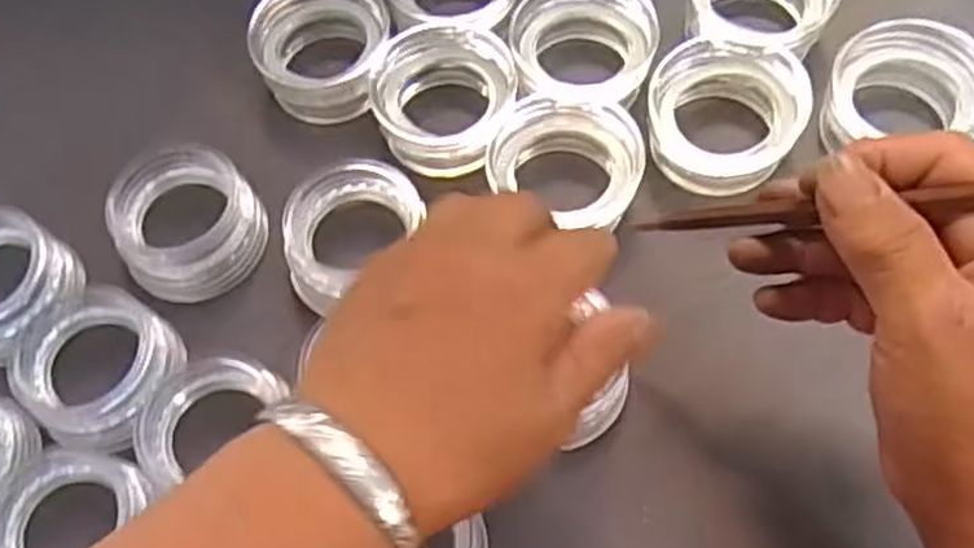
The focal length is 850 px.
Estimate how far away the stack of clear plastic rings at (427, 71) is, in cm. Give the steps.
Edge pixels: (443, 26), (443, 179)
Real span ≈ 7.2 cm
Span in the image = 179 - 26 = 153 px
Depth = focal length · real span / span in the image = 850 · 7.2 / 153 = 40.0 cm
